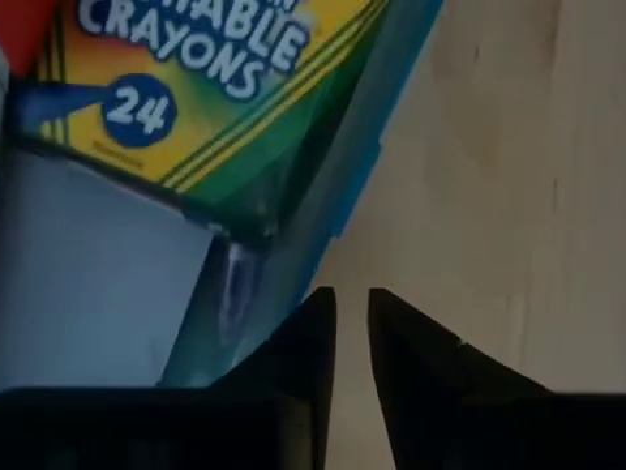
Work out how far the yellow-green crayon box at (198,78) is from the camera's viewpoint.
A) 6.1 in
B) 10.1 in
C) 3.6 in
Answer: C
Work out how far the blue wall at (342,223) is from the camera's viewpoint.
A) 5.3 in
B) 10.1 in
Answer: A
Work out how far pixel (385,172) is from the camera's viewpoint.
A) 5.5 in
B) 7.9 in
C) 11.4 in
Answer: A
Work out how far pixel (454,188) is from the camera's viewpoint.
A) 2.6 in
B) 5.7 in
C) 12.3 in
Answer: B
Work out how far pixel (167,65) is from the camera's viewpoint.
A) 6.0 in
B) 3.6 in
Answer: B
